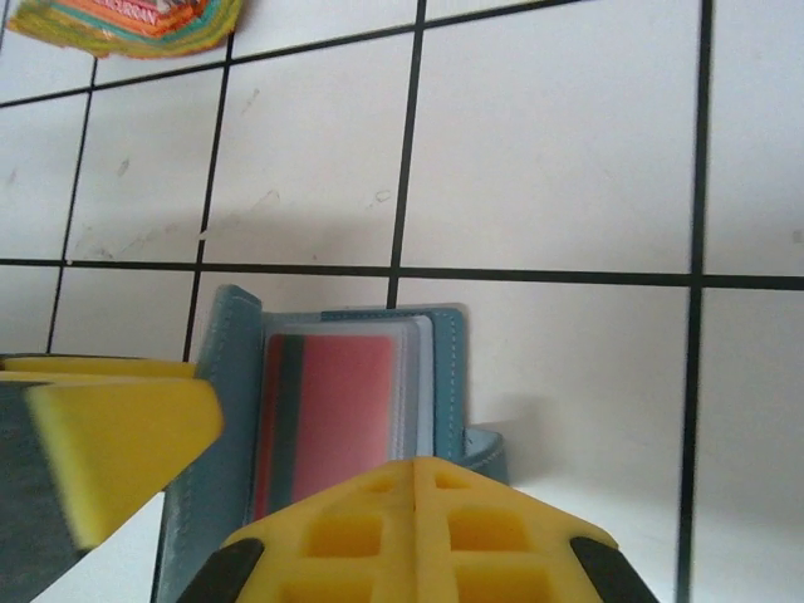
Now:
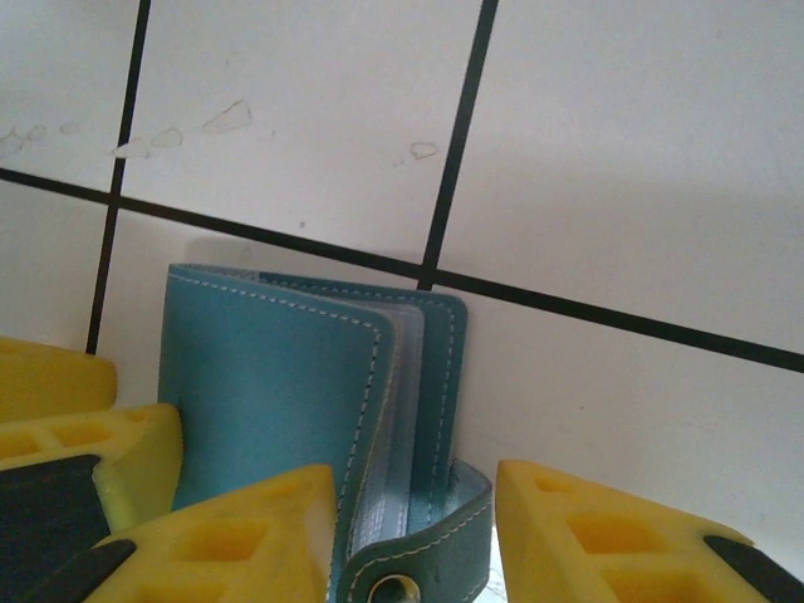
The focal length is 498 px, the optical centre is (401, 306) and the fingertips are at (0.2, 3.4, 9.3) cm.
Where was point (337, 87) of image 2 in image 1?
[327, 169]
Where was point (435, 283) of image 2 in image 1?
[399, 276]
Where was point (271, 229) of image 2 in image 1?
[296, 264]
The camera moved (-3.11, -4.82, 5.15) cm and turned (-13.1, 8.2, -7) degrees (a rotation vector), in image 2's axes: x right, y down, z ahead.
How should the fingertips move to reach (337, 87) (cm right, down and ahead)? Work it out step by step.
In image 1: (327, 169)
Lens distortion: small
Without the rotation = (327, 169) rotated by (13.1, -8.2, 7) degrees = (268, 15)
Disparity in y = 15 − 87 = -72 px
Pixels from centre = 15 − 306 = -291 px
Depth = (focal length × move down − pixels from centre × move ahead) / disparity = (498 × (-4.82) − (-291) × 5.15) / (-72) = (-2400.36 − (-1498.65)) / (-72) = -901.71 / (-72) = 12.5 cm
Right of the camera = (x − centre x) × depth / focal length = (337 − 401) × 12.5 / 498 = -1.6 cm
Down from the camera = (y − centre y) × depth / focal length = (87 − 306) × 12.5 / 498 = -5.5 cm
From the fingertips = (right, down, depth) − fingertips = (-1.6, -5.5, 12.5) − (0.2, 3.4, 9.3) = (-1.8, -8.9, 3.2) cm
Is that point where the fingertips would close? no
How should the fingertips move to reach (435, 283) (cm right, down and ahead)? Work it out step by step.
In image 1: (399, 276)
Lens distortion: small
Without the rotation = (399, 276) rotated by (13.1, -8.2, 7) degrees = (337, 153)
Disparity in y = 153 − 283 = -130 px
Pixels from centre = 153 − 306 = -153 px
Depth = (focal length × move down − pixels from centre × move ahead) / disparity = (498 × (-4.82) − (-153) × 5.15) / (-130) = (-2400.36 − (-787.95)) / (-130) = -1612.41 / (-130) = 12.4 cm
Right of the camera = (x − centre x) × depth / focal length = (435 − 401) × 12.4 / 498 = 0.8 cm
Down from the camera = (y − centre y) × depth / focal length = (283 − 306) × 12.4 / 498 = -0.6 cm
From the fingertips = (right, down, depth) − fingertips = (0.8, -0.6, 12.4) − (0.2, 3.4, 9.3) = (0.6, -4.0, 3.1) cm
Is that point where the fingertips would close? no
